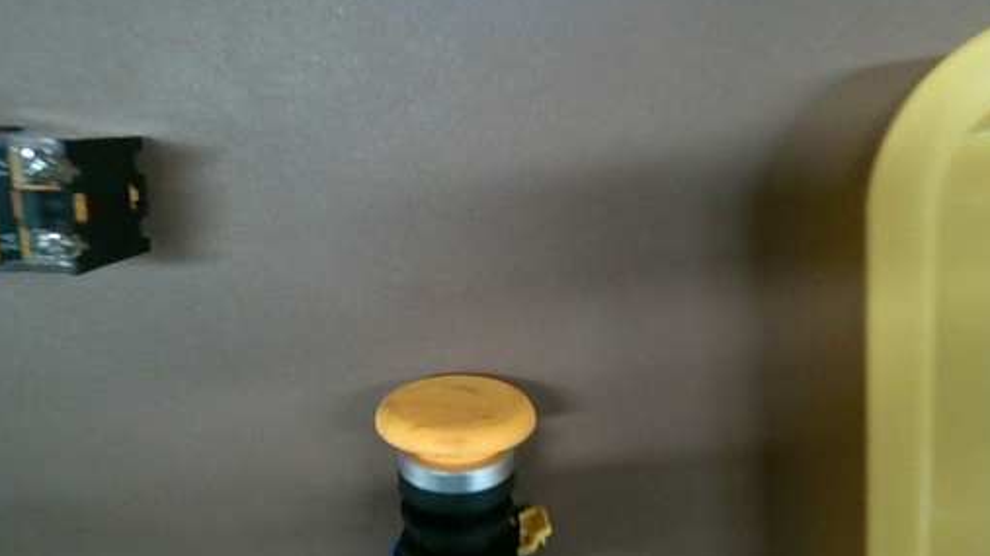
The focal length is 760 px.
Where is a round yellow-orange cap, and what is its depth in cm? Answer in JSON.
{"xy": [452, 422], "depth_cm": 17.7}
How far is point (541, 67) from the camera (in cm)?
18.0
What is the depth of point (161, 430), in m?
0.210
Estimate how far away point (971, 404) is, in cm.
20.1
